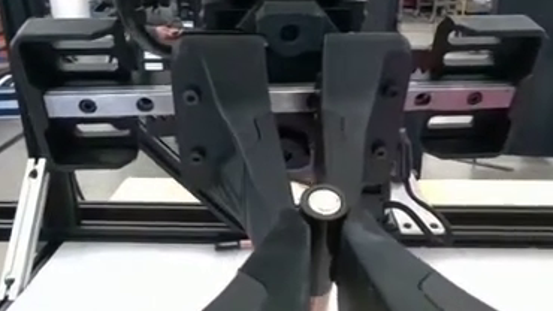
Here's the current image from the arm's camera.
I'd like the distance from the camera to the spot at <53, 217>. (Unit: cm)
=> 57.5 cm from the camera.
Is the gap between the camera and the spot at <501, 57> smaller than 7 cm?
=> no
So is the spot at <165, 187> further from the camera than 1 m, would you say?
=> no
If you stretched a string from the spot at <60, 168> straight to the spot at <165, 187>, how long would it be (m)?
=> Somewhere around 0.546 m.
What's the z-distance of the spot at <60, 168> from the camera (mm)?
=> Approximately 184 mm.
